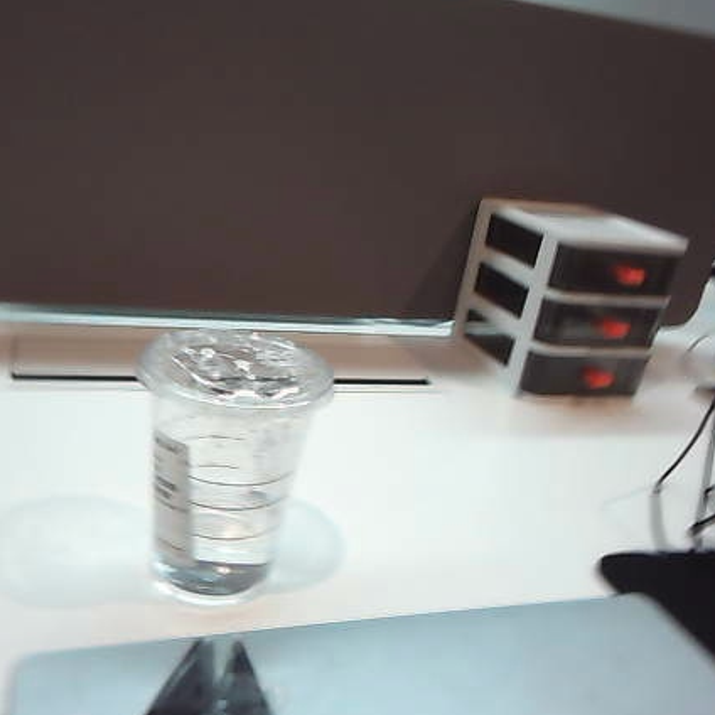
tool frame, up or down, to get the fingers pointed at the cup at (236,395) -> down
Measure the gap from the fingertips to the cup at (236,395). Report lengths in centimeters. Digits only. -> 24.9
